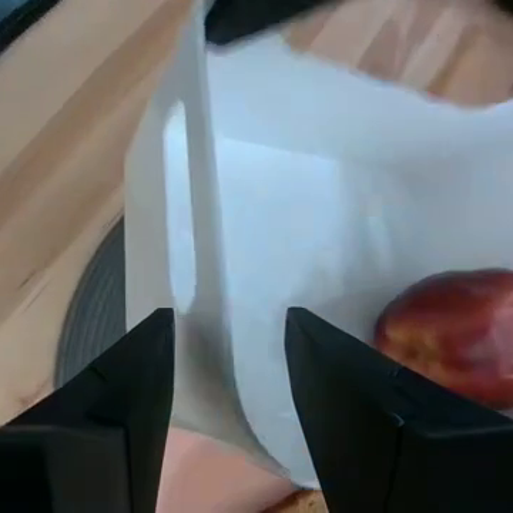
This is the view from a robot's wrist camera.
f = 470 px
### sideways move needed to align with the red apple near 470,335?
right 107 millimeters

### How far is the red apple near 470,335 beyond where the jaws currently end, along the gripper axis?
80 millimeters

